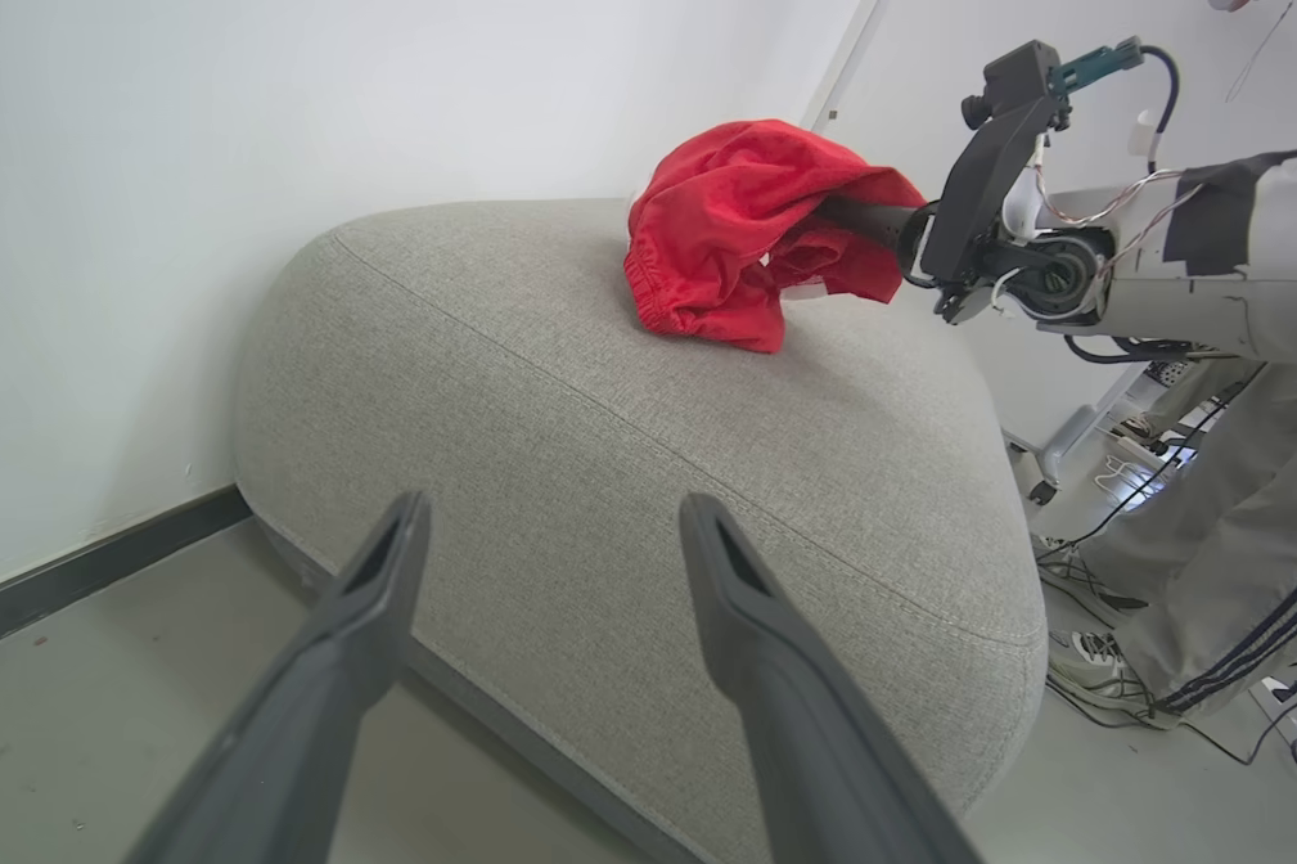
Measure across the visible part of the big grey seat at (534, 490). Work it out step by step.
Physical size ≈ 55.4 cm
Opposite edges: (236, 376), (1045, 687)
Size in pixels = √((1045 - 236)² + (687 - 376)²) = 867 px
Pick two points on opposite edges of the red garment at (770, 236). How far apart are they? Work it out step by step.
Physical size ≈ 13.8 cm
Opposite edges: (749, 350), (791, 125)
Size in pixels = √((791 - 749)² + (350 - 125)²) = 229 px
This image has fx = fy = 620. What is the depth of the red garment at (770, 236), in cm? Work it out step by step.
Distance from the camera = focal length · physical size / size in pixels = 620 · 13.8 / 229 = 37.4 cm
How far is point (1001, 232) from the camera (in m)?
0.344
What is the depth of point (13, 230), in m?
0.318
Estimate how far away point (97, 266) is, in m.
0.367
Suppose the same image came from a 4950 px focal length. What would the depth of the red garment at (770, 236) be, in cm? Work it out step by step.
Distance from the camera = focal length · physical size / size in pixels = 4950 · 13.8 / 229 = 298.3 cm
